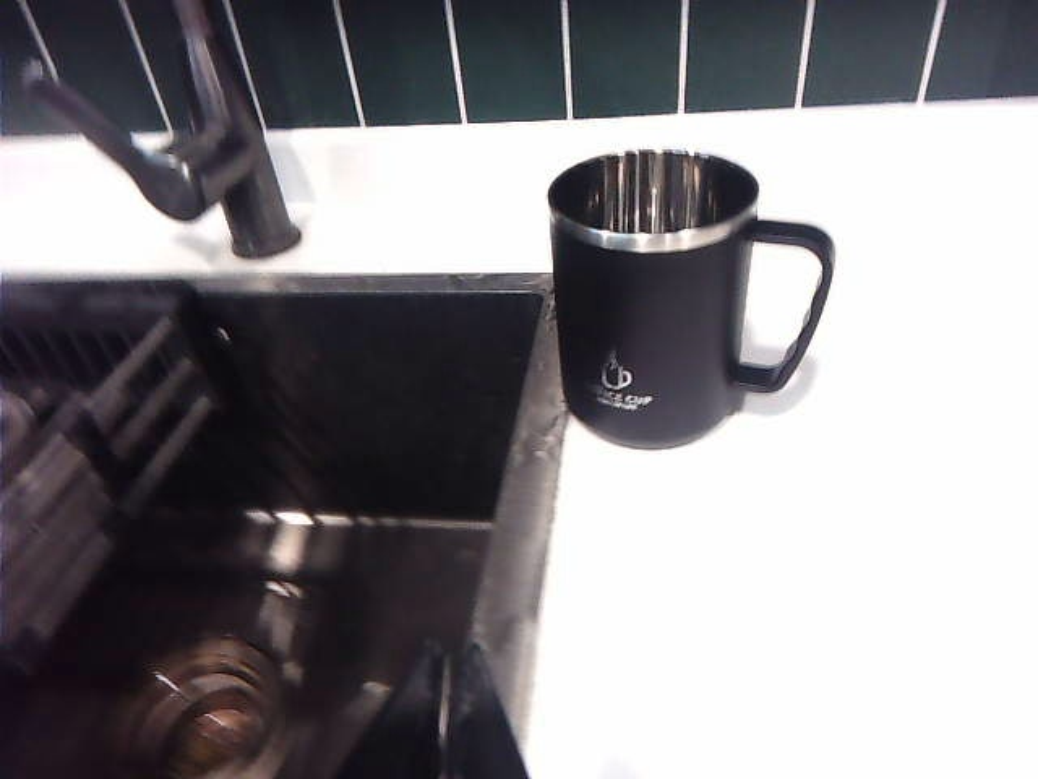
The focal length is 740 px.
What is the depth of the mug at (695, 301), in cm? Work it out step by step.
Physical size: about 12.6 cm
Edges: (686, 152), (704, 433)
Apparent size = sqrt((704 - 686)^2 + (433 - 152)^2) = 282 px
Distance from the camera = focal length * physical size / apparent size = 740 * 12.6 / 282 = 33.1 cm
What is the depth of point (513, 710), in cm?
24.3
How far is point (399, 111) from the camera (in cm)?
53.8
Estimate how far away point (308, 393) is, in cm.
51.5
